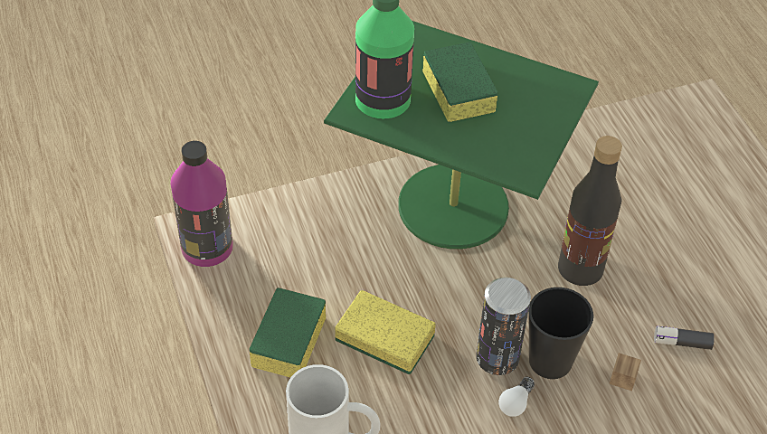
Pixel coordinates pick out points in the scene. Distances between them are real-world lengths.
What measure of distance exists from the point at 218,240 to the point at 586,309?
47.0cm

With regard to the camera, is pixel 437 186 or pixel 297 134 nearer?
pixel 437 186

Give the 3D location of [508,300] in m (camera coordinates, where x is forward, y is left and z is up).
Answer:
(1.424, -0.143, -0.095)

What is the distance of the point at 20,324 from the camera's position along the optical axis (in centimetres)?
235.5

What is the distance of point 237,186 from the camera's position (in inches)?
102.04

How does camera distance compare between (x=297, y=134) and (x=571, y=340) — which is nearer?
(x=571, y=340)

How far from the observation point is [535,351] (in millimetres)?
1481

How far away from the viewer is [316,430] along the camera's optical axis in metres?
1.362

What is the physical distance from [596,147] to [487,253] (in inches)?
9.96

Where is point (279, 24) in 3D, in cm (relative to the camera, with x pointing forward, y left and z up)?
(292.2, 24.4, 45.0)

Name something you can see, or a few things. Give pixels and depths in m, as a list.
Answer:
- sponge [288,333]: 1.505 m
- battery [684,337]: 1.536 m

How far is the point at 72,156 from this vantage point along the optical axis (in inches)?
103.78

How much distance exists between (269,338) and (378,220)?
26.0 cm

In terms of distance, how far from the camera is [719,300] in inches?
62.92

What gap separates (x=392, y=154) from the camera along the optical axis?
2.661 metres

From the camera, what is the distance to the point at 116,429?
2.214 metres

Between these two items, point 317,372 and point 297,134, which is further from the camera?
point 297,134

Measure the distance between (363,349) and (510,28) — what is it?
156.5 cm
